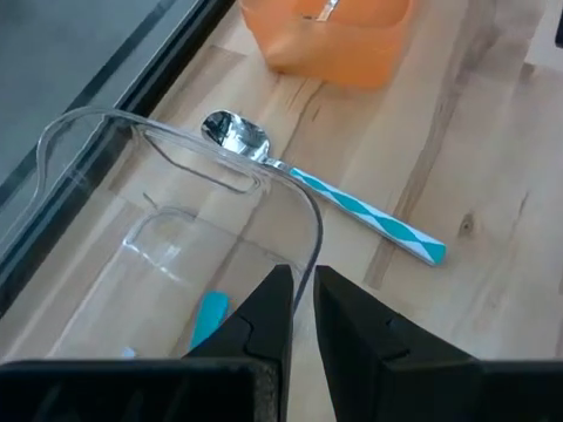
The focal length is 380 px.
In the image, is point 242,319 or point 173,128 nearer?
point 242,319

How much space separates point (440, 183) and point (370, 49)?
0.356 ft

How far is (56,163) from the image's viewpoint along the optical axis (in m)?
0.322

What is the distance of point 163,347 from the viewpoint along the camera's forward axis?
0.254 metres

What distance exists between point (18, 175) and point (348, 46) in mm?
1560

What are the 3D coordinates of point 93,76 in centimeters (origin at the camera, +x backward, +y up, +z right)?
(-158.5, 57.2, -80.2)

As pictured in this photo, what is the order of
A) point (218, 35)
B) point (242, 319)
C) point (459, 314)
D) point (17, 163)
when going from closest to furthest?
point (242, 319) < point (459, 314) < point (218, 35) < point (17, 163)

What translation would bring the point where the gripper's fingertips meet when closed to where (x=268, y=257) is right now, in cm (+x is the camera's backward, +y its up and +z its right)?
(-16.2, -1.3, -1.6)

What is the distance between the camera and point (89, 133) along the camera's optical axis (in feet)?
1.043

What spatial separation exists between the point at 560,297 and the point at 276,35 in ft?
0.873

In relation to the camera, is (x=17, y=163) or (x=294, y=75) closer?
(x=294, y=75)

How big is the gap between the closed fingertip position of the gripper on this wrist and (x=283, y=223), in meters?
0.171

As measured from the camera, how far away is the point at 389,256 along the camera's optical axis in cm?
26.0

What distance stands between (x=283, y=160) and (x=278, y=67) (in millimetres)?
91

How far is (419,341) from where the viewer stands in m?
0.064

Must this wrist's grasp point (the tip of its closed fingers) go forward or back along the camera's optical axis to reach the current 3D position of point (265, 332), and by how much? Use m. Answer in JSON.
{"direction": "back", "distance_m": 0.044}

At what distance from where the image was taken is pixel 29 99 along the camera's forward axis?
1.582 metres

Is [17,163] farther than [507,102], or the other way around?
[17,163]

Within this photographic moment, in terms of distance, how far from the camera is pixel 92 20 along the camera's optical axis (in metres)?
1.738

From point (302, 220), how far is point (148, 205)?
0.125 meters

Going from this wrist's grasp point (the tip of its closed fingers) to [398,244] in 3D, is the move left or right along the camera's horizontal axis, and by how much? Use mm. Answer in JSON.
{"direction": "right", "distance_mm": 73}

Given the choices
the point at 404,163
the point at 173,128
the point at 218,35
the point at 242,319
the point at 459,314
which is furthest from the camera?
the point at 218,35

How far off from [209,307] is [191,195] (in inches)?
3.69

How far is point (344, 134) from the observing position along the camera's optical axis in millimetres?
305

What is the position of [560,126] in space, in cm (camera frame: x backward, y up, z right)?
(-28.3, 6.2, 20.4)

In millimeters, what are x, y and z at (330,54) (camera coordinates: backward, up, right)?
(-293, 120, 37)

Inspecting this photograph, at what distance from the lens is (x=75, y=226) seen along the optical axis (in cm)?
30.2
